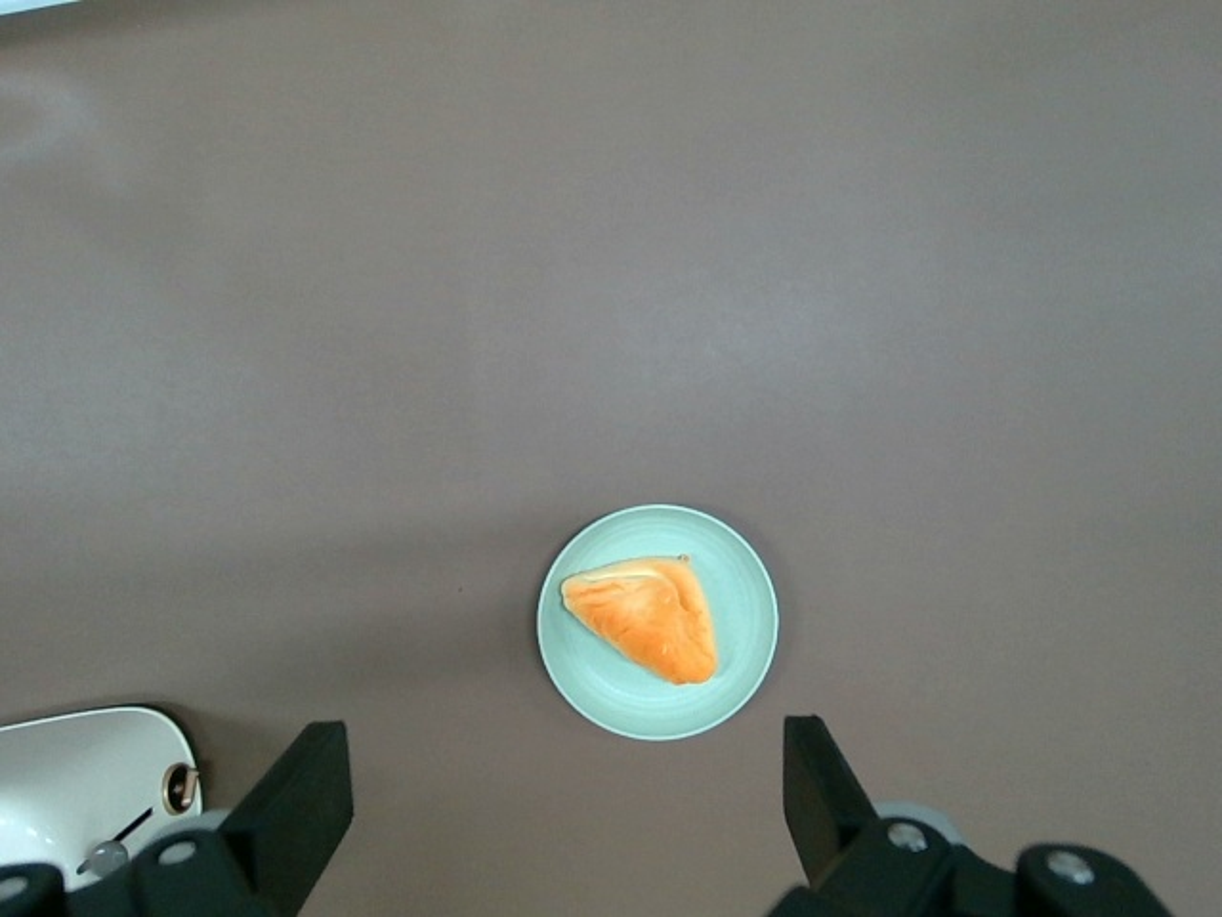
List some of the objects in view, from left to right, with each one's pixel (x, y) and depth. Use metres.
- light green plate: [606, 688], 0.631 m
- orange pastry: [655, 612], 0.597 m

